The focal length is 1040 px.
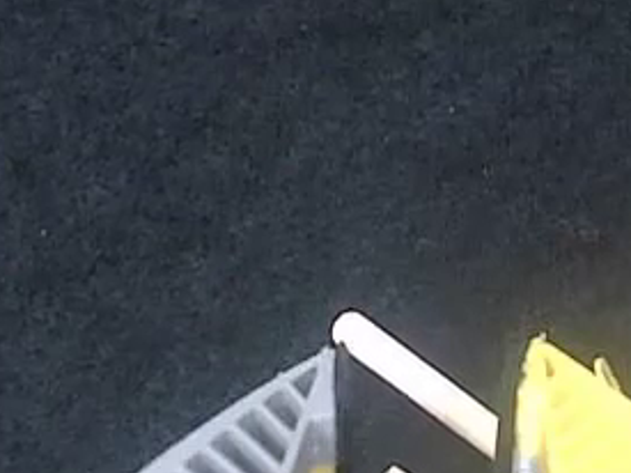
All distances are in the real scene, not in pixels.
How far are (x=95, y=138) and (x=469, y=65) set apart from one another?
61 millimetres

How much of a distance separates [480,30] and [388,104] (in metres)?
0.021

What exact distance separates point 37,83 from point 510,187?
0.252 feet

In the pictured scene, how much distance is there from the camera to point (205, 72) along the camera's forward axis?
173 millimetres

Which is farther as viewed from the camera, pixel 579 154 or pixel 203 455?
pixel 579 154

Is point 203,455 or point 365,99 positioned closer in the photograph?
point 203,455

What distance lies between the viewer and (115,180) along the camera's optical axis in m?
0.169

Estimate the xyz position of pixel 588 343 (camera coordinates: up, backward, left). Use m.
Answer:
(-0.017, -0.165, -0.044)

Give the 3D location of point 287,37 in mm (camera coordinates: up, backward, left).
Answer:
(33, -174, 4)

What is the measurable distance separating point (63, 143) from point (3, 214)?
0.014 meters

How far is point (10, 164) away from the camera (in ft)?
0.555

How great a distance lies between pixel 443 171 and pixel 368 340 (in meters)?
0.031

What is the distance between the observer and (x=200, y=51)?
0.173m

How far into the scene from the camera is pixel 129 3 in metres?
0.175

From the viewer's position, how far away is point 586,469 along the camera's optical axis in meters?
0.105

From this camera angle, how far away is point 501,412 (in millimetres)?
160

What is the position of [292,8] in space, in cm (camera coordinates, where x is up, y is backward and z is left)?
(3.8, -17.5, 0.4)

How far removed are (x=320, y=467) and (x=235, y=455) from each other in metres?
0.011

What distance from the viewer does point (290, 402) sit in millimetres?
121

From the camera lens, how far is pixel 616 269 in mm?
167
